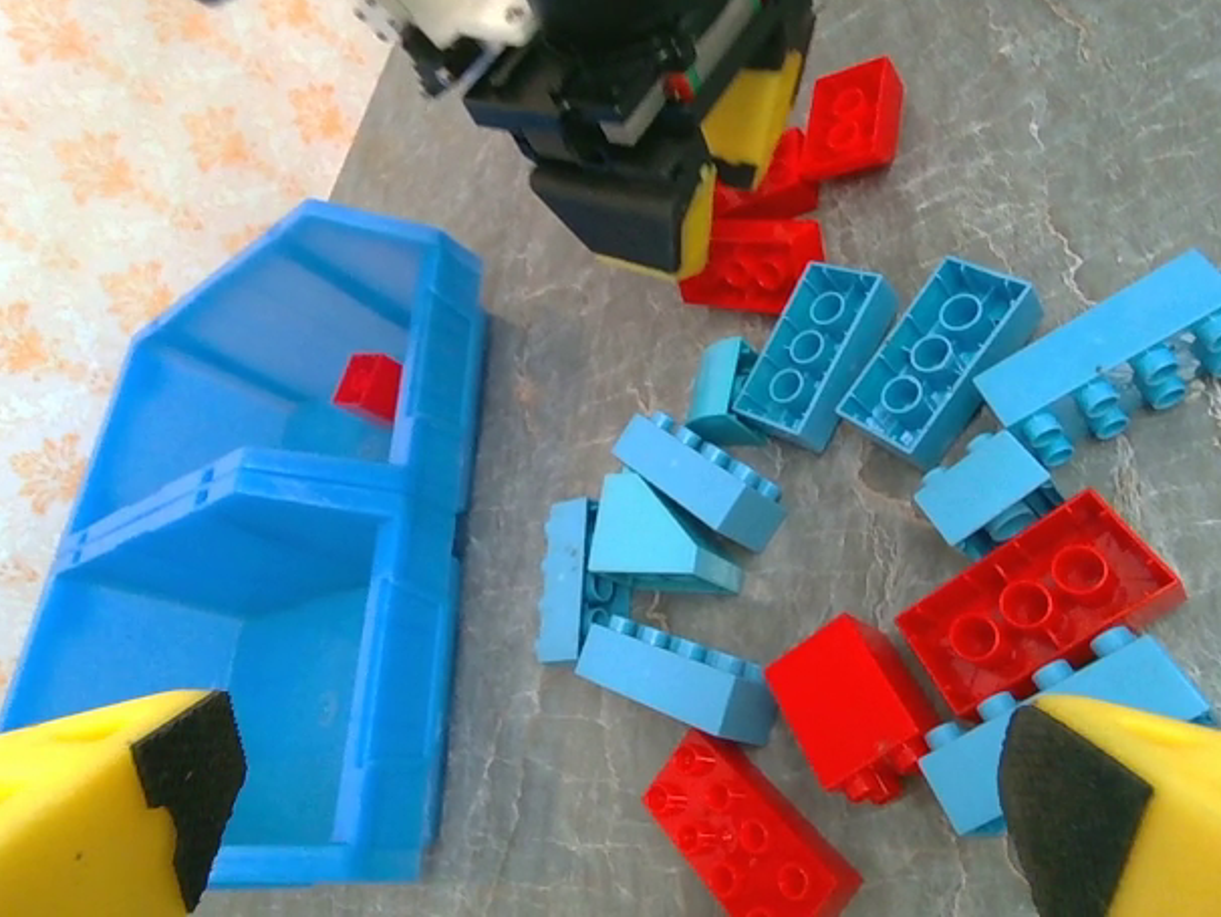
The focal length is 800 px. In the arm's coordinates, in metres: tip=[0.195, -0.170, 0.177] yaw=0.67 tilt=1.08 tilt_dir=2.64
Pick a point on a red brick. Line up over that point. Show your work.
Red brick: pixel (750, 825)
Spot straight below the gripper: (970, 796)
Error right in the image ≈ -0.067 m
Error up in the image ≈ -0.004 m
Image right, in the arm's axes = (cos(yaw), sin(yaw)) = (cos(0.67), sin(0.67)) = (0.784, 0.621)
Image up, in the arm's axes = (-sin(yaw), cos(yaw)) = (-0.621, 0.784)
Move = error right × image right + error up × image up = -0.067 × (0.784, 0.621) + (-0.004) × (-0.621, 0.784) = (-0.050, -0.045) m
Target = tip + move = (0.195, -0.170) + (-0.050, -0.045) = (0.145, -0.215) m
Distance to move = √((-0.050)² + (-0.045)²) = 0.067 m
Already lined up (within 0.02 m)? 0.067 ≥ 0.02, so no
